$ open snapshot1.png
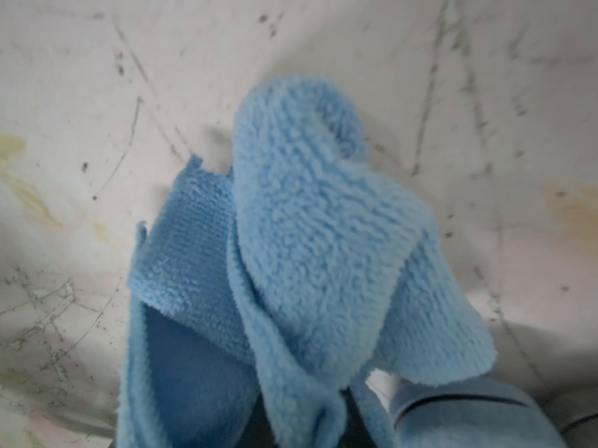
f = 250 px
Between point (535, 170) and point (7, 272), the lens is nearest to point (535, 170).
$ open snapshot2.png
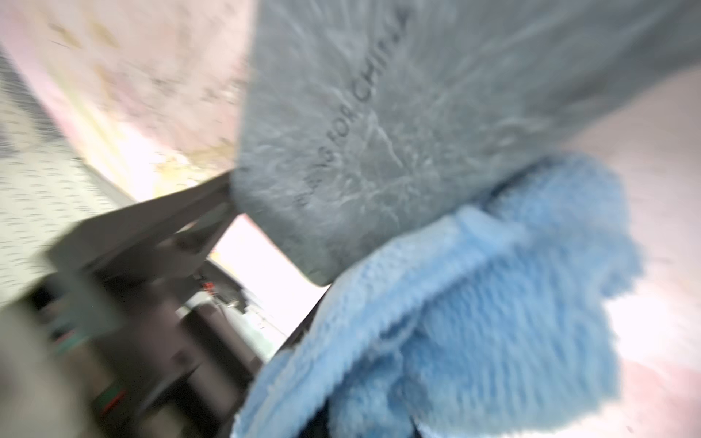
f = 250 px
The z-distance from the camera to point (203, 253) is 15.0 cm.
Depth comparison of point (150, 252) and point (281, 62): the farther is point (150, 252).
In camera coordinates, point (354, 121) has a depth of 6.0 cm.
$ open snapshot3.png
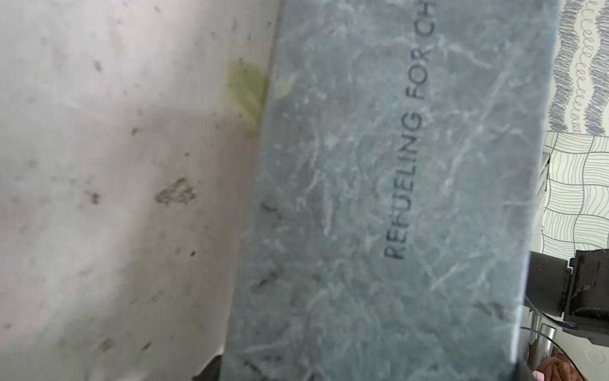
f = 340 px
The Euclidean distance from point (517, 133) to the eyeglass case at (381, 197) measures 3.4 cm.
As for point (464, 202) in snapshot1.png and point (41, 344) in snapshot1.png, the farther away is point (41, 344) in snapshot1.png.
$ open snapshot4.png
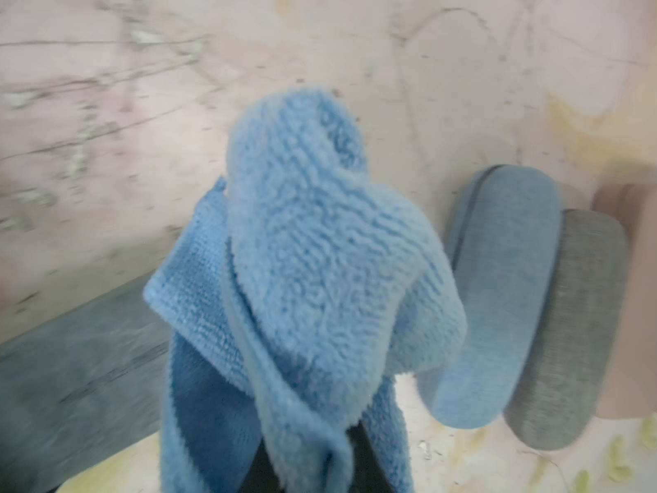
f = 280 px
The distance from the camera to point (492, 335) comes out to 18.2 cm.
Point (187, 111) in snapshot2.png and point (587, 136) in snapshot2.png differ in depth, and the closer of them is point (587, 136) in snapshot2.png.
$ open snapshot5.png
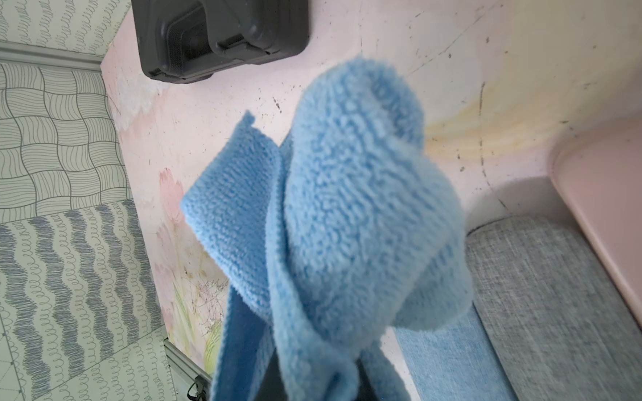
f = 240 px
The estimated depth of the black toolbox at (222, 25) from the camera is 18.5 cm.
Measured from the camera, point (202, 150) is 36.6 cm away.
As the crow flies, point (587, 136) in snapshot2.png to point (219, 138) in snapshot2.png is 17.8 cm.
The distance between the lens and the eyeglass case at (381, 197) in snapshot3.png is 7.6 cm.
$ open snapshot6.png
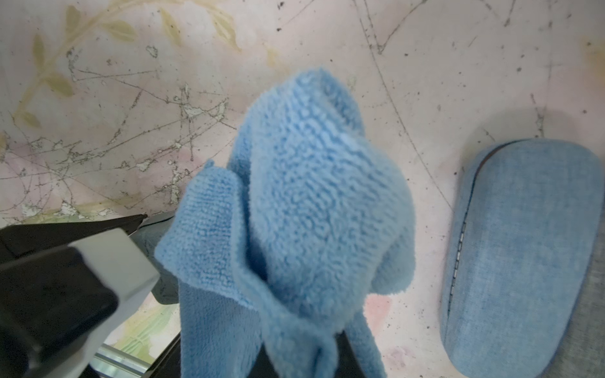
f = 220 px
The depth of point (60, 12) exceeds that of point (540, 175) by 5.0 cm.
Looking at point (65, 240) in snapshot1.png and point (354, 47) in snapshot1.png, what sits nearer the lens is point (354, 47) in snapshot1.png.
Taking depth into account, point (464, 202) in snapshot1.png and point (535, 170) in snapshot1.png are 2.2 cm apart.
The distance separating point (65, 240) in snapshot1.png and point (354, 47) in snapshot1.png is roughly 16.2 cm.
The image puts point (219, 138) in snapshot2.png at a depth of 16.0 cm.
